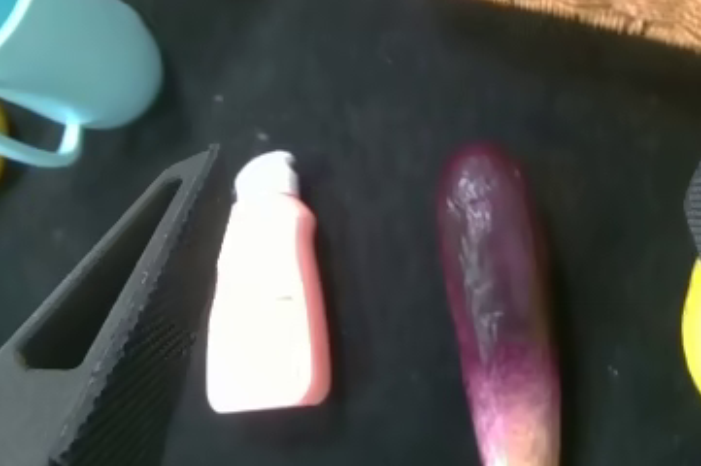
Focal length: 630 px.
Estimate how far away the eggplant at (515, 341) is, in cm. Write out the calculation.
Real span ≈ 3.5 cm
Edges: (458, 348), (550, 337)
Span in pixels = √((550 − 458)² + (348 − 337)²) = 93 px
Distance = focal length × real span ÷ span in pixels = 630 × 3.5 ÷ 93 = 23.7 cm
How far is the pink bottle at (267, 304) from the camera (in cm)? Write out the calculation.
Real span ≈ 11.6 cm
Edges: (267, 154), (267, 408)
Span in pixels = 408 − 154 = 254 px
Distance = focal length × real span ÷ span in pixels = 630 × 11.6 ÷ 254 = 28.8 cm
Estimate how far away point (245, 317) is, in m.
0.28
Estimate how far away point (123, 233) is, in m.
0.10
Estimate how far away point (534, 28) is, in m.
0.30
